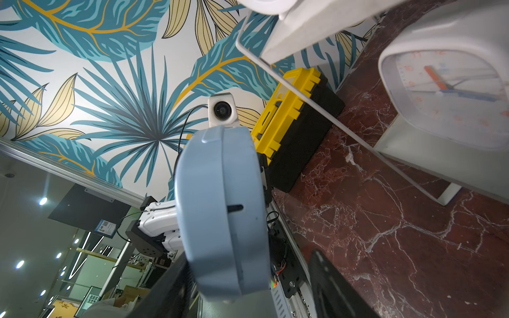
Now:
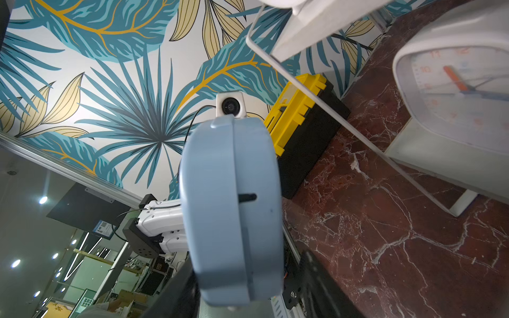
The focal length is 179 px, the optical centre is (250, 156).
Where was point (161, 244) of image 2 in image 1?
[163, 243]
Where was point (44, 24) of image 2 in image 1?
[34, 25]
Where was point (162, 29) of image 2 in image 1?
[154, 26]
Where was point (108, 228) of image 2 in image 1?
[110, 227]
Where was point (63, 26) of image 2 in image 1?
[53, 26]
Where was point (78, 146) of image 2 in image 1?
[76, 147]
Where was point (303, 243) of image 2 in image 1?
[301, 235]
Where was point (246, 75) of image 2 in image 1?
[240, 71]
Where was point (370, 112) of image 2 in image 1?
[364, 104]
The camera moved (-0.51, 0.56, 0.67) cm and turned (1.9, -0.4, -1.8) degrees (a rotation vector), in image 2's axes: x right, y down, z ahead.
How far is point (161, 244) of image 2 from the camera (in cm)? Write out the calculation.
In image 1: (163, 243)
Lens distortion: small, but non-square pixels can throw off triangulation
Depth ≈ 41.8 cm
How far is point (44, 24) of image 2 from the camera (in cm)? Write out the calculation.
In image 1: (34, 25)
Lens distortion: small, but non-square pixels can throw off triangulation
Depth ≈ 50.2 cm
